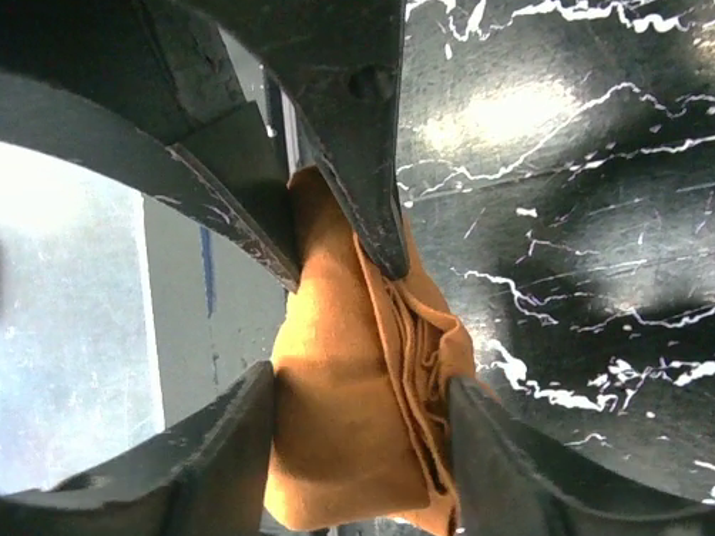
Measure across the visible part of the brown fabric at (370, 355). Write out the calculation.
Real size ≈ 5.3 cm
Opposite edges: (275, 346), (473, 366)
Apparent size = sqrt((473 - 275)^2 + (366 - 346)^2) = 199 px
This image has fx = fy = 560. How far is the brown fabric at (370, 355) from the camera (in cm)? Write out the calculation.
Depth = focal length * real size / apparent size = 560 * 5.3 / 199 = 14.9 cm
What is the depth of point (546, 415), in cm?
21.9
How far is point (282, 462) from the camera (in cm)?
14.1
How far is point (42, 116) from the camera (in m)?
0.073
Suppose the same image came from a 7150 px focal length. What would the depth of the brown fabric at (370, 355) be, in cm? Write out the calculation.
Depth = focal length * real size / apparent size = 7150 * 5.3 / 199 = 190.4 cm
